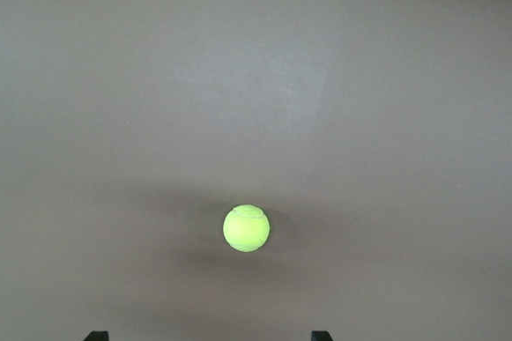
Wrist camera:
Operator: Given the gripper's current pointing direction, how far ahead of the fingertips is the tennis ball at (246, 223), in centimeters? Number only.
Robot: 30.3
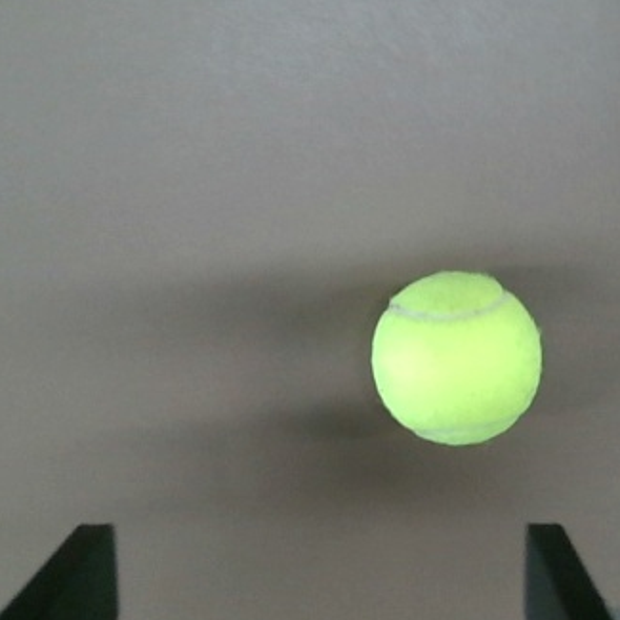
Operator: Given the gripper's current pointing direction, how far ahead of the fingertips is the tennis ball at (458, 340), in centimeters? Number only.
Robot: 10.4
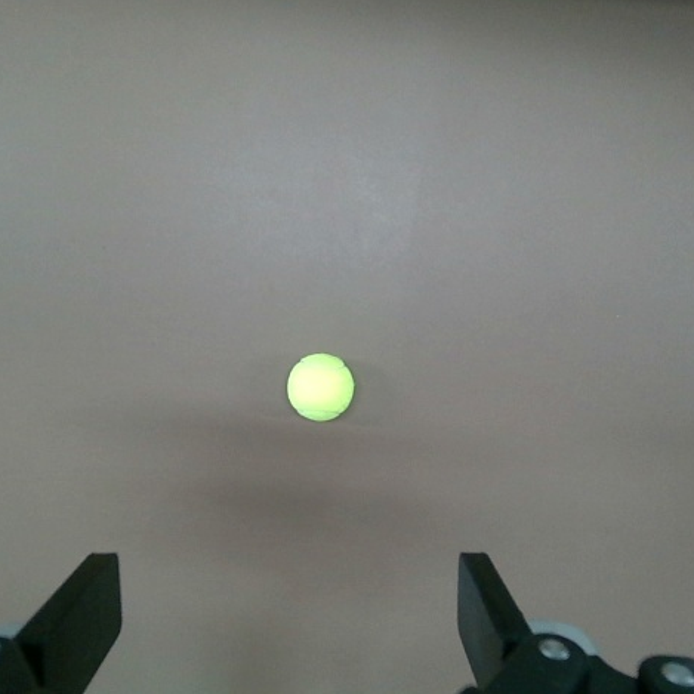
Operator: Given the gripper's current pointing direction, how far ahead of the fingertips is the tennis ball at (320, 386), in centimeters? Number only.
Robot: 38.4
